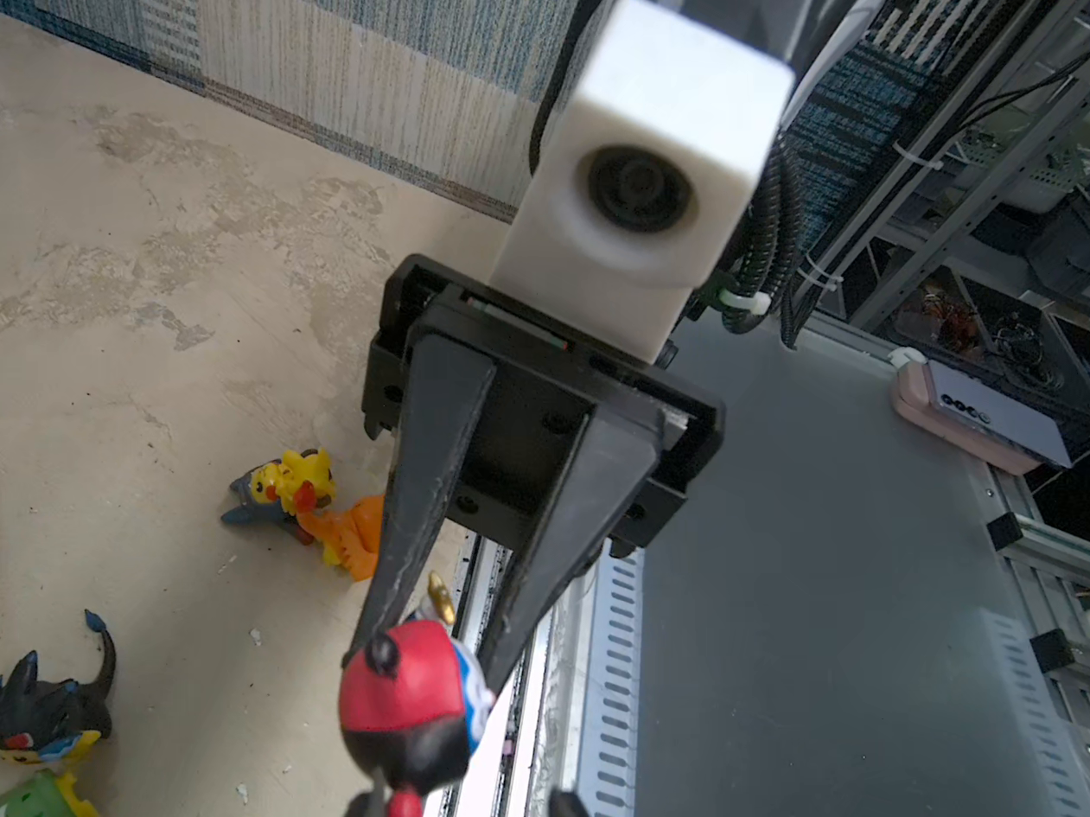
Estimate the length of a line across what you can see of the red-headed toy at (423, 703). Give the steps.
True span: about 2.7 cm
Edges: (344, 740), (482, 677)
Span in pixels = sqrt((482 - 344)^2 + (740 - 677)^2) = 152 px
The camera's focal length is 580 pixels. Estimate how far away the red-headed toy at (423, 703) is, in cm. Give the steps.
Distance from the camera = focal length * true span / span in pixels = 580 * 2.7 / 152 = 10.3 cm
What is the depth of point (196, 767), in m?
0.31
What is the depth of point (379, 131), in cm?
68.0
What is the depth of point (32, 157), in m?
0.52
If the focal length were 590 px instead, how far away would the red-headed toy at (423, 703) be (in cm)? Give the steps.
Distance from the camera = focal length * true span / span in pixels = 590 * 2.7 / 152 = 10.5 cm
